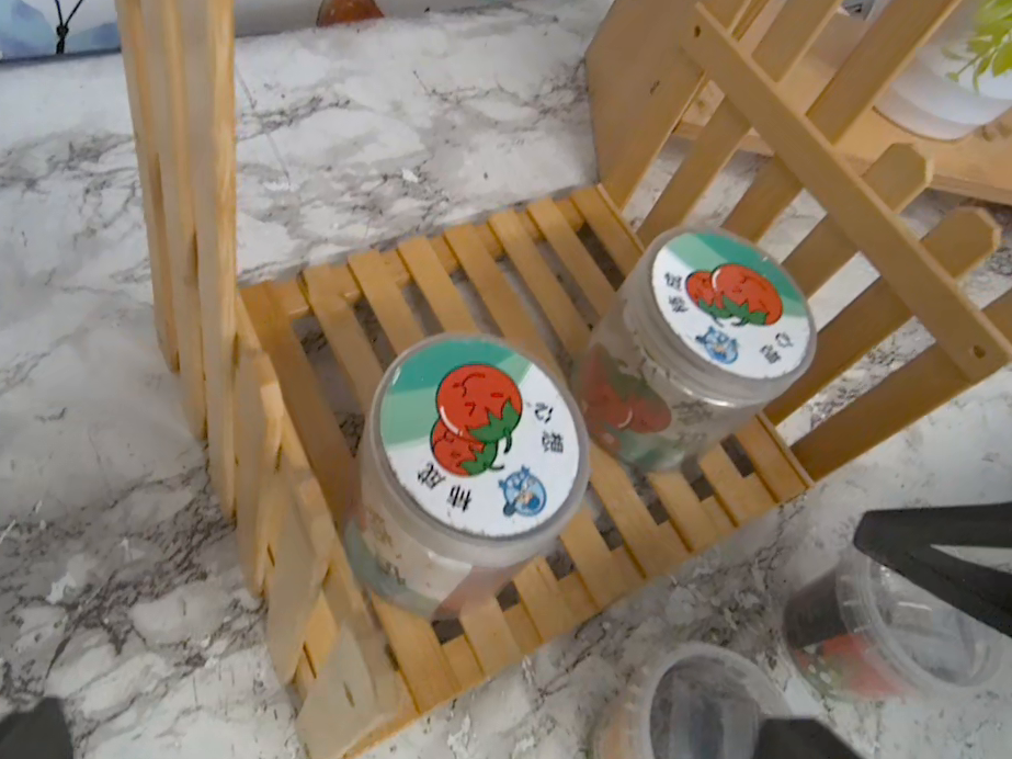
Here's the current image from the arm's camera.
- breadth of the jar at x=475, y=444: 3.2in.
